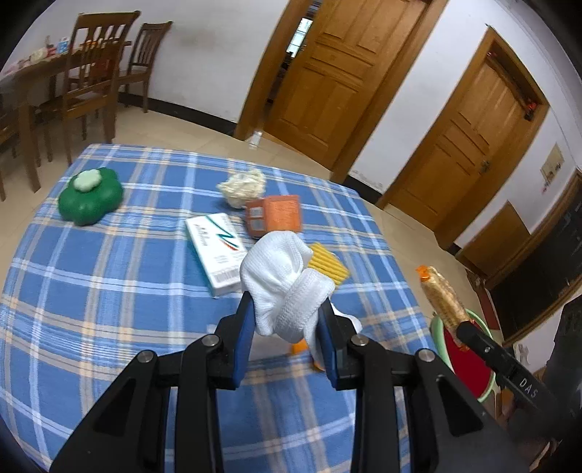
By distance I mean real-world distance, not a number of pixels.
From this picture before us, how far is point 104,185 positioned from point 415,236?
211.9 centimetres

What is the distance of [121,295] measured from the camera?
0.159 m

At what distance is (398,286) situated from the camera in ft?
1.036

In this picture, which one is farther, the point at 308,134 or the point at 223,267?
the point at 308,134

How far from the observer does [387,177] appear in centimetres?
165.7

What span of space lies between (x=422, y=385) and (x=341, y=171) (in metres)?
1.821

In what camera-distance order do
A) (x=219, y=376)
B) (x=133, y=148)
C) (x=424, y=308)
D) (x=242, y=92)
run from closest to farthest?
1. (x=219, y=376)
2. (x=133, y=148)
3. (x=424, y=308)
4. (x=242, y=92)

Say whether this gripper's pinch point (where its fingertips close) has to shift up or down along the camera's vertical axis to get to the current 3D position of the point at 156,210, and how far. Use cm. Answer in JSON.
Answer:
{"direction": "up", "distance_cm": 7.2}

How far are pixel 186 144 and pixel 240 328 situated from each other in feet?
5.435

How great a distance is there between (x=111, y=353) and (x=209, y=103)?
194.5 cm

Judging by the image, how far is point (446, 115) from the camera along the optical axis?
117.0cm

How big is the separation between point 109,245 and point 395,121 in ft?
5.752

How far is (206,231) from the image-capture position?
224mm

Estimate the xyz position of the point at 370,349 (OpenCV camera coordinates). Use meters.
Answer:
(0.029, 0.038, 0.069)

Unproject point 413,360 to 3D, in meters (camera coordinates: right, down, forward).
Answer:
(0.046, 0.043, 0.064)

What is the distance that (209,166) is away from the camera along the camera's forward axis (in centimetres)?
33.7

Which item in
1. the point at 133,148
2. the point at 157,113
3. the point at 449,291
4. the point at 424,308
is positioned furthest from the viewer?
the point at 157,113

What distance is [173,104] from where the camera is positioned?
154.5cm

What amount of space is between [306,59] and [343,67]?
0.341 metres

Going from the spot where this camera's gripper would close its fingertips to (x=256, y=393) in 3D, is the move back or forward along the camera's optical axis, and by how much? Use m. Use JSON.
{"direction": "forward", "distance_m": 0.025}

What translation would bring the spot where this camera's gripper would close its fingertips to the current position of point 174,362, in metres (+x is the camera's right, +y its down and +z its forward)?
(-0.041, 0.009, -0.066)

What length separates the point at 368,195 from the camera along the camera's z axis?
179.7 centimetres

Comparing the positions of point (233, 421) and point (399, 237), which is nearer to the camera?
point (233, 421)

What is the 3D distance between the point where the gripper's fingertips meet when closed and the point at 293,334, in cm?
2.9

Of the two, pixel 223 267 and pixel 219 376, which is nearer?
pixel 219 376

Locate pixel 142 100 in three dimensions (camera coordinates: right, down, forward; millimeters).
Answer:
(-1419, -1359, 1506)

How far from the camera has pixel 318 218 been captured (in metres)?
0.350
